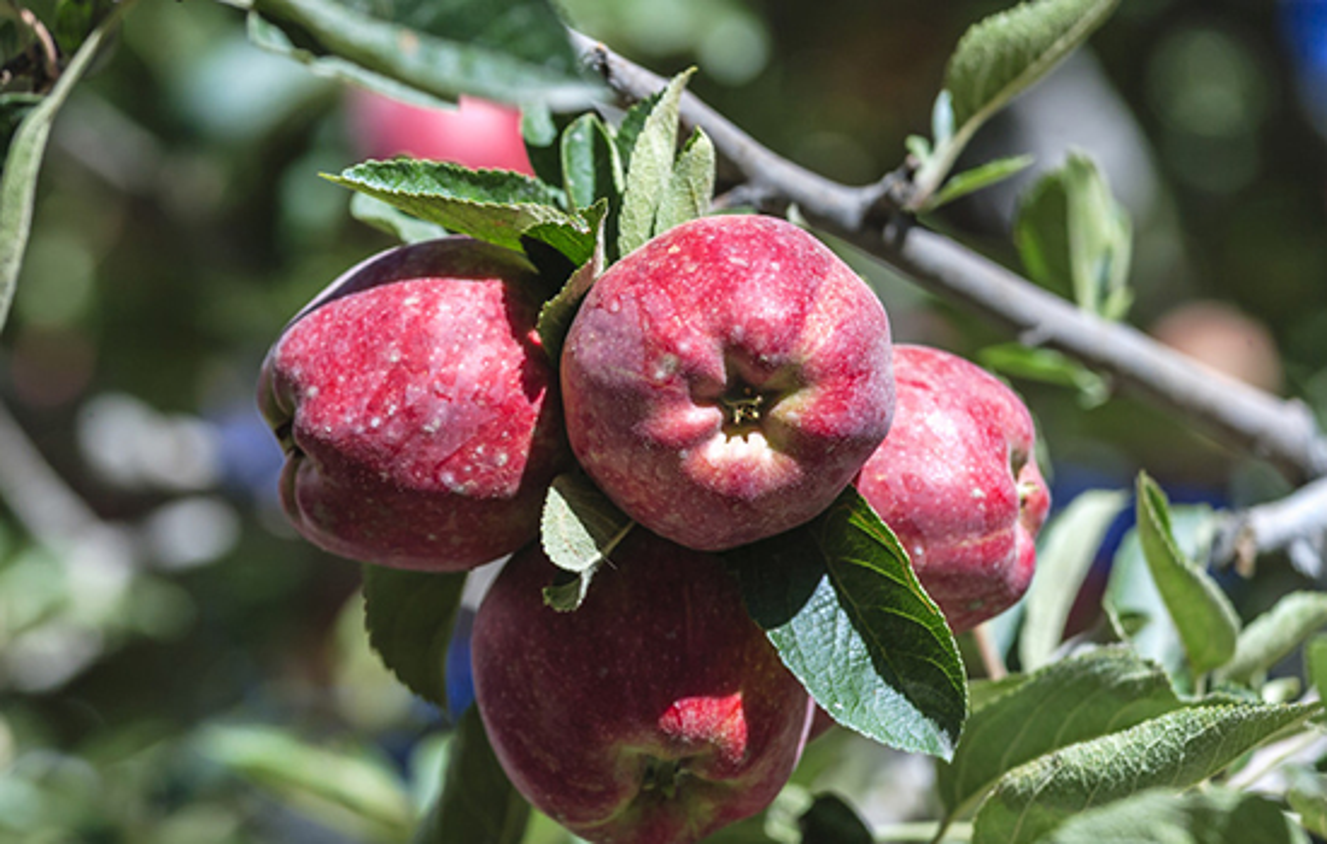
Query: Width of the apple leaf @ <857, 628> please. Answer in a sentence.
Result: The width of the apple leaf @ <857, 628> is 3.5 centimeters.
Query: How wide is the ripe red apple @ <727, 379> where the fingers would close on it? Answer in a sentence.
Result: From the image, the width of the ripe red apple @ <727, 379> is estimated at 7.2 centimeters.
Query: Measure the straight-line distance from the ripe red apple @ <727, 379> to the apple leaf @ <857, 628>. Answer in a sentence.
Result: A straight line from the ripe red apple @ <727, 379> to the apple leaf @ <857, 628> would be 6.6 centimeters long.
